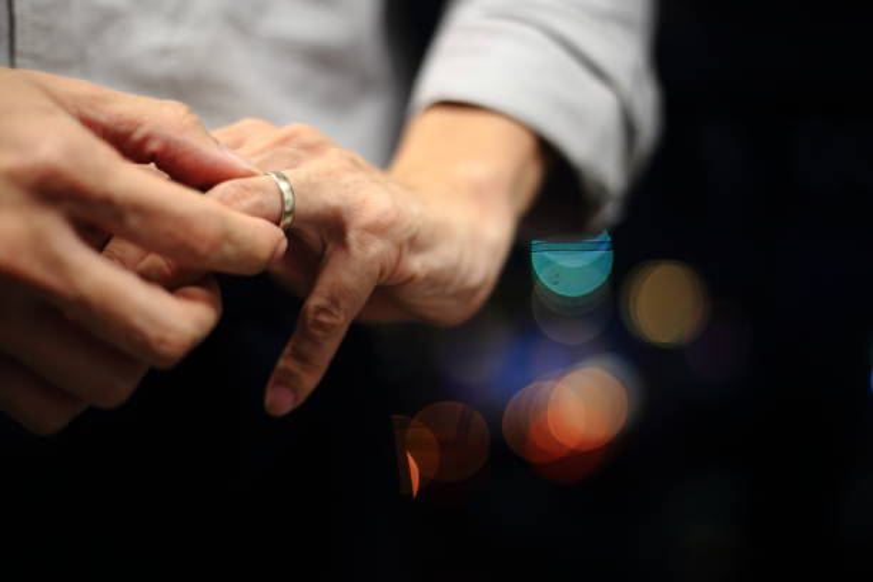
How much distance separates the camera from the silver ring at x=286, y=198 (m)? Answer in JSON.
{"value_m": 0.338}
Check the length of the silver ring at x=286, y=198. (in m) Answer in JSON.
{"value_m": 0.020}
